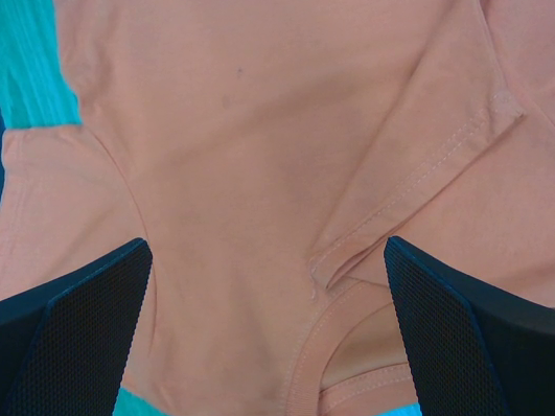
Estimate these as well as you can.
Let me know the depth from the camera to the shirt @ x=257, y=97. From where the picture was taken, the shirt @ x=257, y=97 is about 267 millimeters away.
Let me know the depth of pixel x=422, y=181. From where the picture was taken, pixel x=422, y=181 is about 244 millimeters away.
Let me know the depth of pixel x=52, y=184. From where the picture was taken, pixel x=52, y=184 is about 304 millimeters away.
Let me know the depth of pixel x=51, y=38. From where the picture was taken, pixel x=51, y=38 is about 310 millimeters away.
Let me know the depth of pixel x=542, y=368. From where the picture was taken, pixel x=542, y=368 is about 61 millimeters away.
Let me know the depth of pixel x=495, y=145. From where the picture was taken, pixel x=495, y=145 is about 233 millimeters away.
